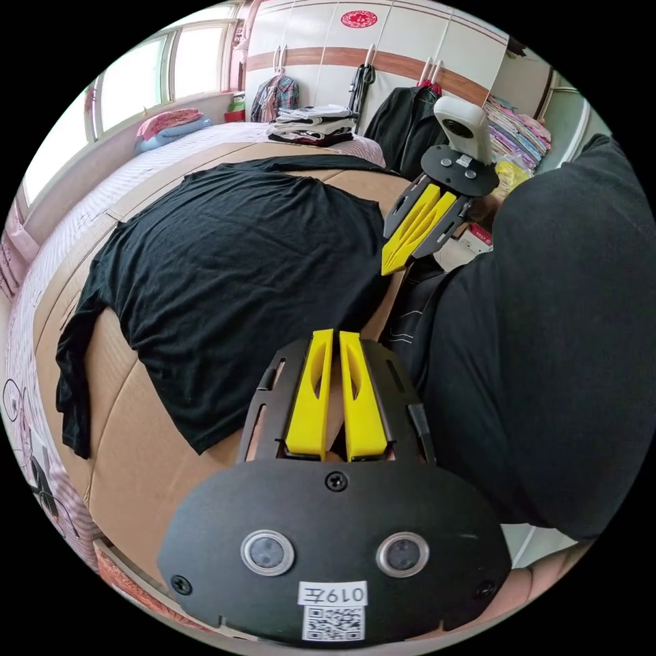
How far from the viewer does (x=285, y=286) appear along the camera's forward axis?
0.300 meters

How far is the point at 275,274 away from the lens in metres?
0.306

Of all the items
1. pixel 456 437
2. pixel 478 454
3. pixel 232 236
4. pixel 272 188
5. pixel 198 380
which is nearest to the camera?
pixel 478 454

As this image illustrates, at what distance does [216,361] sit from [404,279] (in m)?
0.367

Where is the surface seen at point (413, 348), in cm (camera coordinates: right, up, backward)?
(12.0, -2.2, -26.1)

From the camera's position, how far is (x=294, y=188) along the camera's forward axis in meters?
0.414

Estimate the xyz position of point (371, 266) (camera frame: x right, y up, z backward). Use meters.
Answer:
(0.078, 0.126, -0.345)

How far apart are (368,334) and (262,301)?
6.77 inches

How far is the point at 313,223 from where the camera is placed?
0.370 meters

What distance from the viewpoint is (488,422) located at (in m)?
0.140

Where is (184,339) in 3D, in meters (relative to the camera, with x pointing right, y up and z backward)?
(-0.212, -0.010, -0.235)

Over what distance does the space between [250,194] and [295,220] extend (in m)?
0.179

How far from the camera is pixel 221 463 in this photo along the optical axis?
0.187m

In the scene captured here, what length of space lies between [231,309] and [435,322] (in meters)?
0.301

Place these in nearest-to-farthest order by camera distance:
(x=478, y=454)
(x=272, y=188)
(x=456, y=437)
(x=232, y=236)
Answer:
(x=478, y=454), (x=456, y=437), (x=232, y=236), (x=272, y=188)

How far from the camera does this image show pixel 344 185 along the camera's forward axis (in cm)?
47.4

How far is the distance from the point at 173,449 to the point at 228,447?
85 millimetres

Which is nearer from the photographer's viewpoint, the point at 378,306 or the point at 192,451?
the point at 192,451

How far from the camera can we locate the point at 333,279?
1.054 feet

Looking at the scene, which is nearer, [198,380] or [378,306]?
[198,380]

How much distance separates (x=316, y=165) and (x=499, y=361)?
28.81 inches

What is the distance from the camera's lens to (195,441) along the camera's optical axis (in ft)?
0.607

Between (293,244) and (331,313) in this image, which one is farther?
(293,244)
